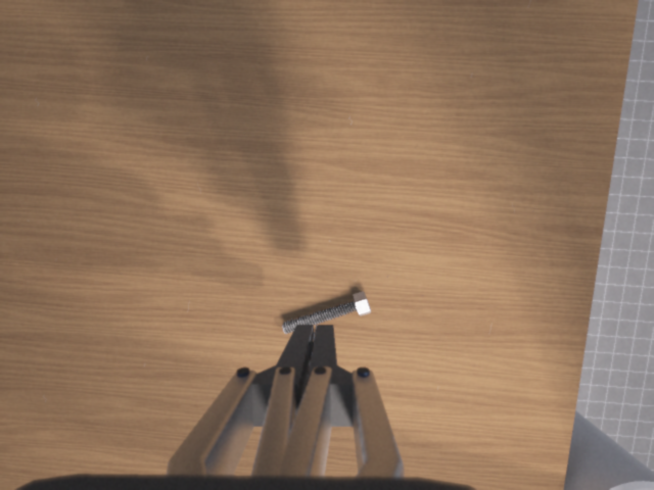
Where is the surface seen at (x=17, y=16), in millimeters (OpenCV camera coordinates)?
(-233, -172, 216)

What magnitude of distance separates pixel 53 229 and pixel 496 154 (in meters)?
0.351

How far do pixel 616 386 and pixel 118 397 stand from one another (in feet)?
4.207

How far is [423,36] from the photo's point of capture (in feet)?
0.685

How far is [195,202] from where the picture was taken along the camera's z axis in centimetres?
22.4

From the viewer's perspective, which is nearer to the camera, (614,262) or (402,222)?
(402,222)

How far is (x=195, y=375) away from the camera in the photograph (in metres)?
0.237

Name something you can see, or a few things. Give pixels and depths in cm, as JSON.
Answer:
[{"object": "bolt", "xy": [330, 312], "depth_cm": 21.8}]

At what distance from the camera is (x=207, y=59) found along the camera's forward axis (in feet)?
0.704

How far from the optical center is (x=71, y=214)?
0.228 meters

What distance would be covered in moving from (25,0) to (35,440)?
35.5 cm

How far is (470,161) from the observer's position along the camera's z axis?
0.216 m

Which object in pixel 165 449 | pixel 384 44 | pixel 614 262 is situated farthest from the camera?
pixel 614 262

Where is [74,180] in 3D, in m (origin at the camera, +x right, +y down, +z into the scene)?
(-0.200, -0.051, 0.226)

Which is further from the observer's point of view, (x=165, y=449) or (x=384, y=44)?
(x=165, y=449)

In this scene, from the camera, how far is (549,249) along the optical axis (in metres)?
0.220

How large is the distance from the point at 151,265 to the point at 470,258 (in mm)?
253

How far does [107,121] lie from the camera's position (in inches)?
8.69
